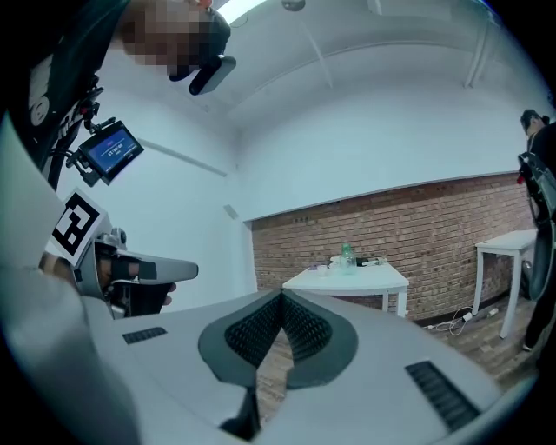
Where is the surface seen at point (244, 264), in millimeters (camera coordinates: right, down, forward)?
(-514, 578, 1762)

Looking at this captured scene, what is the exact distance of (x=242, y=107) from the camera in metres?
1.666

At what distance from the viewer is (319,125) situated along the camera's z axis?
138.3cm

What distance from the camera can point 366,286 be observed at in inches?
25.86

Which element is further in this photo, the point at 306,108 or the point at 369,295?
the point at 306,108

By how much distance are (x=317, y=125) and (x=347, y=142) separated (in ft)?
1.559

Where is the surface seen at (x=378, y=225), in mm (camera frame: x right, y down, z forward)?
(965, 18, 1123)

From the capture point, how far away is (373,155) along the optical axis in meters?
1.058

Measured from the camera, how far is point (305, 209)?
1.549 m

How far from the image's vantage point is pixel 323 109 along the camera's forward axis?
1.362 metres

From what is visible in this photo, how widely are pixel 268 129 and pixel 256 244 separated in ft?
5.929

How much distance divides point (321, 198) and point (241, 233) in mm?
1175

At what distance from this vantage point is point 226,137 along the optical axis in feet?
6.157

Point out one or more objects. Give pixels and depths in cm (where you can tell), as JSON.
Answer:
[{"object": "clear bottle", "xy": [348, 255]}, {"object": "white table", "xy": [348, 280], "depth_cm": 80.7}, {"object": "brick wall", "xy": [433, 226]}]

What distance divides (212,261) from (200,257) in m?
0.172

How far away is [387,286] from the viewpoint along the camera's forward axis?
1.909ft

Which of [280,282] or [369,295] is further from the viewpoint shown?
[280,282]

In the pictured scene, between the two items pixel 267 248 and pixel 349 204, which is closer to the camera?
pixel 349 204
